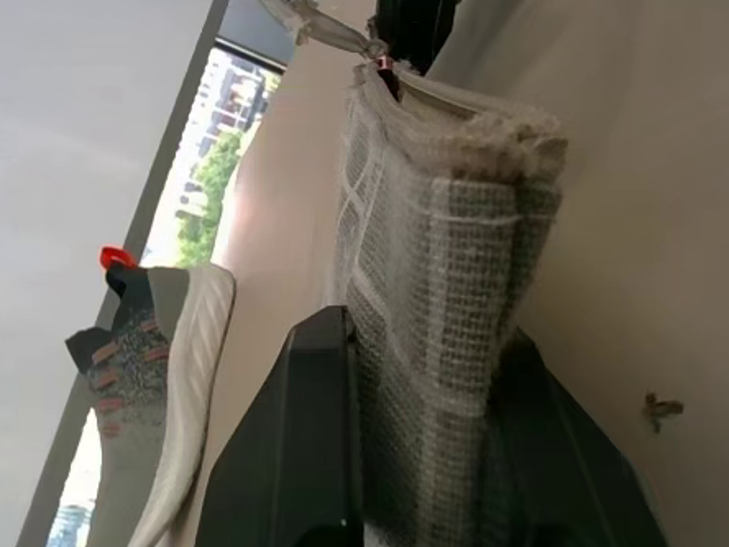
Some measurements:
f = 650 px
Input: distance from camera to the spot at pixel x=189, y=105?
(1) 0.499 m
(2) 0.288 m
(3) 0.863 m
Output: 3
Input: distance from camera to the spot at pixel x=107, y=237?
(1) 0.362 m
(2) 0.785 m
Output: 2
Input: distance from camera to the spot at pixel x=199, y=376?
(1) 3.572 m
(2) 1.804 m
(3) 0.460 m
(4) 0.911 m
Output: 3
